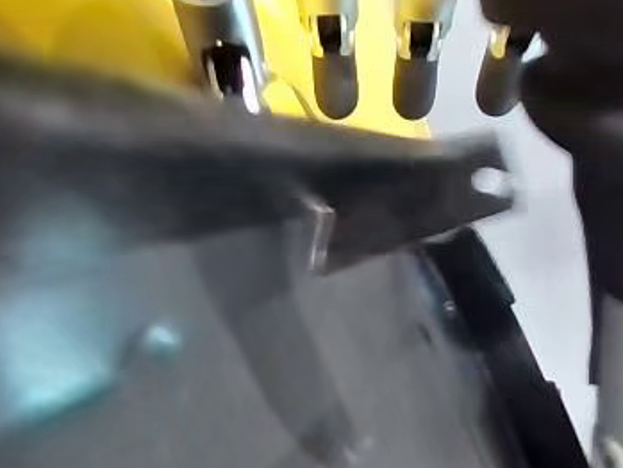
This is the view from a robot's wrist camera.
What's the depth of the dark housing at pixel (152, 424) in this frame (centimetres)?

9 centimetres

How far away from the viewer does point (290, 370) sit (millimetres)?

116 millimetres

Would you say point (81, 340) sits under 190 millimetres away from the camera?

Yes

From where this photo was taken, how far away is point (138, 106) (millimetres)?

88 millimetres

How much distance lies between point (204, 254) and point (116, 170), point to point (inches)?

1 inch

